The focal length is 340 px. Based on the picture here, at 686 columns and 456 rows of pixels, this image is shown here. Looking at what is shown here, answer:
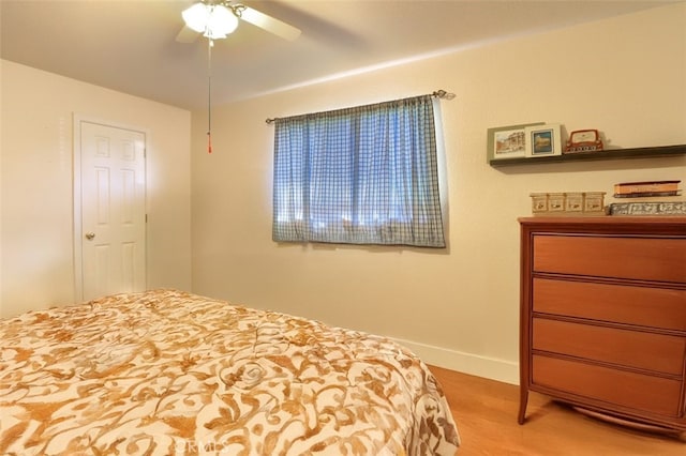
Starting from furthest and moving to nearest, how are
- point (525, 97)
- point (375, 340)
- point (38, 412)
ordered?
1. point (525, 97)
2. point (375, 340)
3. point (38, 412)

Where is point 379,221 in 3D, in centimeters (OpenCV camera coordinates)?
(30, -6, 270)

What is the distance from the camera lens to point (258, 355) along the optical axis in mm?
1072

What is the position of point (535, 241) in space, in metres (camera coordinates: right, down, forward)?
(1.01, 0.07, 1.77)

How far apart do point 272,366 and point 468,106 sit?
2.20 m

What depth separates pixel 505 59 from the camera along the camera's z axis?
227 cm

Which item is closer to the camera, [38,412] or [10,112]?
[38,412]

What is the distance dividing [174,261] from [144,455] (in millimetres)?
3429

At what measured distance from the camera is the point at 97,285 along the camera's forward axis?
122 inches

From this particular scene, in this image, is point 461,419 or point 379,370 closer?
point 379,370

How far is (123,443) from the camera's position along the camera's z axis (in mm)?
676

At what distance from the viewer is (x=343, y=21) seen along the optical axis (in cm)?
202

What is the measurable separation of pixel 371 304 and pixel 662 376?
1.78 metres

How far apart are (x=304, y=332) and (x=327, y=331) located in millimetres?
94

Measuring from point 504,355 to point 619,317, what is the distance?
0.89m

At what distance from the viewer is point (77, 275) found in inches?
116

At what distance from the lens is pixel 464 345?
8.09 ft

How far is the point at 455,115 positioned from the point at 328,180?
44.2 inches

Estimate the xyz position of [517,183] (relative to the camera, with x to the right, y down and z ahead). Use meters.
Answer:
(1.18, -0.30, 2.27)

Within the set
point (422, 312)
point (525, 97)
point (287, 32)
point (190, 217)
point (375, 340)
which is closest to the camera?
point (375, 340)

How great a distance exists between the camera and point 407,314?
2680 millimetres

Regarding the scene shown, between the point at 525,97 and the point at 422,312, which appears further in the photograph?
the point at 422,312

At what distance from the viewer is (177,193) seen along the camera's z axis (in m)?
3.77
